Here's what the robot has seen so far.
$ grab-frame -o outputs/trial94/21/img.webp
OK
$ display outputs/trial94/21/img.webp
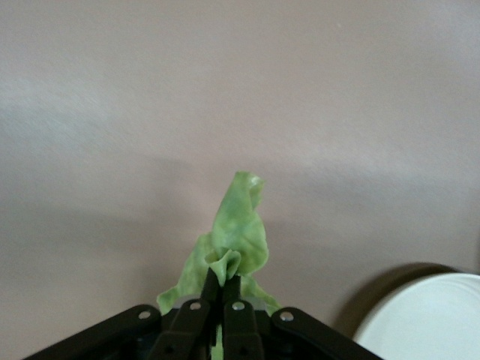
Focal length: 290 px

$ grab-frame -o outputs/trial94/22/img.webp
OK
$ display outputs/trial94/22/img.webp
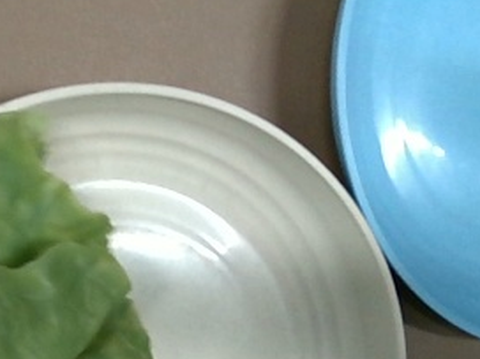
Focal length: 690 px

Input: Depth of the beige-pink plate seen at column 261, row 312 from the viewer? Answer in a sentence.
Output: The depth is 9.4 inches.
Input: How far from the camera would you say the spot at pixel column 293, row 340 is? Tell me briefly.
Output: Roughly 9.6 inches from the viewpoint.
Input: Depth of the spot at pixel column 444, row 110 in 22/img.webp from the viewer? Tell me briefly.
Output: 10.8 inches from the camera.
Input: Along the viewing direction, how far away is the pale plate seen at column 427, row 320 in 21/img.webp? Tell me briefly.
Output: Approximately 11.0 inches.
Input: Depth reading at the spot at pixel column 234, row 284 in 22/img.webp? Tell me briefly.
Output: Roughly 9.3 inches from the viewpoint.
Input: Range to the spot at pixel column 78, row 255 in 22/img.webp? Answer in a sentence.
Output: It's roughly 7.4 inches from the lens.
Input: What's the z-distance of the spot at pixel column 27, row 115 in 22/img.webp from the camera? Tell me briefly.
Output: Roughly 7.4 inches.
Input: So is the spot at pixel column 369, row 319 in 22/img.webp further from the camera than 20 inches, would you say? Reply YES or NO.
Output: NO.
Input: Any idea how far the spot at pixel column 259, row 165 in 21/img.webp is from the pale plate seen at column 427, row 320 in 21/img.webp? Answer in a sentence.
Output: My estimate is 8.8 inches.
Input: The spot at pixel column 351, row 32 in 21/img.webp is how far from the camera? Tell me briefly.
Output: 9.7 inches.
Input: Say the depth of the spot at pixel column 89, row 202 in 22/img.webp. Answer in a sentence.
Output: The camera is 8.3 inches from the spot at pixel column 89, row 202 in 22/img.webp.
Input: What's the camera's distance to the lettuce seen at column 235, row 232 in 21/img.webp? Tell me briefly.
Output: Approximately 5.8 inches.
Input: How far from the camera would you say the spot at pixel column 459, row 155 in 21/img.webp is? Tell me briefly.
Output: Approximately 10.7 inches.
